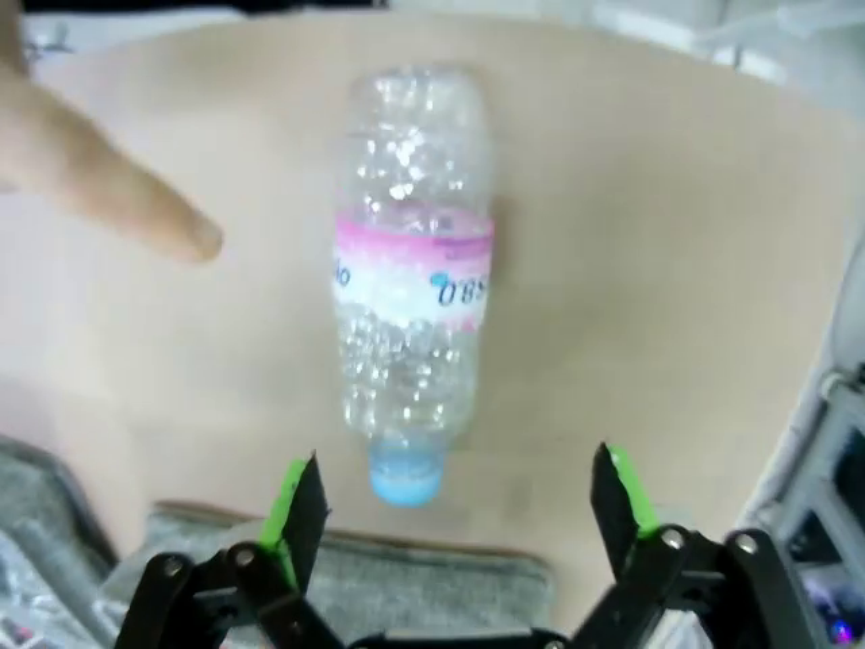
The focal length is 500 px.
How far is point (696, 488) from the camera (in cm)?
23.4
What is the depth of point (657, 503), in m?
0.240
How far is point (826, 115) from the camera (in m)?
0.151
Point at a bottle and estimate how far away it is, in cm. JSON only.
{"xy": [414, 284], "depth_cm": 15.6}
